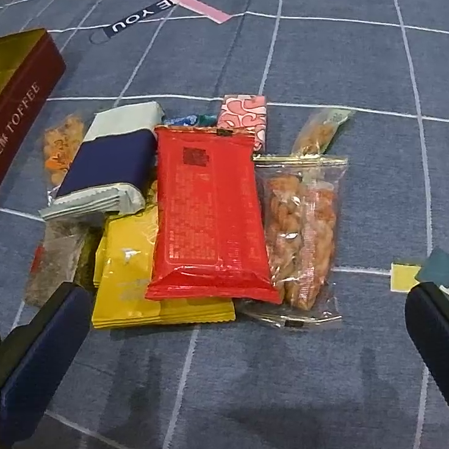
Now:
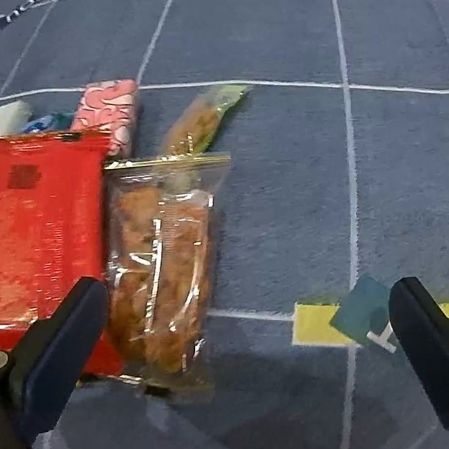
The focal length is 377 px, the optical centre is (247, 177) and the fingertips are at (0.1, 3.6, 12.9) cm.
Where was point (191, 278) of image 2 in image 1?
[326, 240]
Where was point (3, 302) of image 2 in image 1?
[192, 246]
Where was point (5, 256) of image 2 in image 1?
[190, 212]
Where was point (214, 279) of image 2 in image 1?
[336, 245]
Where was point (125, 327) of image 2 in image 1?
[277, 273]
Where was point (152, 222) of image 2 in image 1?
[294, 200]
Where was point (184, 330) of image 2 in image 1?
[320, 277]
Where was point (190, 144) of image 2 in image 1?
[316, 148]
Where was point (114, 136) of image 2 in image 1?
[257, 136]
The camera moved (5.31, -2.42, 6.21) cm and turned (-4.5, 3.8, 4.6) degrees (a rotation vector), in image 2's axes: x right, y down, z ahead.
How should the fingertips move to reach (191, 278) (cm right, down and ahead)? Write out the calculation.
In image 1: (326, 240)
Lens distortion: small
Without the rotation = (326, 240) rotated by (4.5, -3.8, -4.6) degrees = (303, 204)
Parallax in x = 303 - 191 = 112 px
Pixels from centre = 303 - 247 = 56 px
Depth = (focal length * move right - pixels from centre * move ahead) / parallax = (377 * 5.31 - 56 * 6.21) / 112 = (2001.87 - 347.76) / 112 = 1654.11 / 112 = 14.8 cm
Right of the camera = (x - centre x) * depth / focal length = (191 - 247) * 14.8 / 377 = -2.2 cm
Down from the camera = (y - centre y) * depth / focal length = (278 - 177) * 14.8 / 377 = 4.0 cm
Offset = (right, down, depth) - fingertips = (-2.2, 4.0, 14.8) - (0.1, 3.6, 12.9) = (-2.3, 0.4, 1.9) cm
Would the fingertips close on that exact spot? no
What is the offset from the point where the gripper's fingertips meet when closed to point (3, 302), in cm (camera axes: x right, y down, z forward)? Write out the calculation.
In image 1: (192, 246)
Lens distortion: too large to triangulate
Depth by eye ~ 11.0 cm
Right of the camera ~ -8.9 cm
Down from the camera ~ 4.5 cm
Offset = (right, down, depth) - fingertips = (-8.9, 4.5, 11.0) - (0.1, 3.6, 12.9) = (-9.0, 0.9, -1.9) cm
Would the fingertips close on that exact spot? no
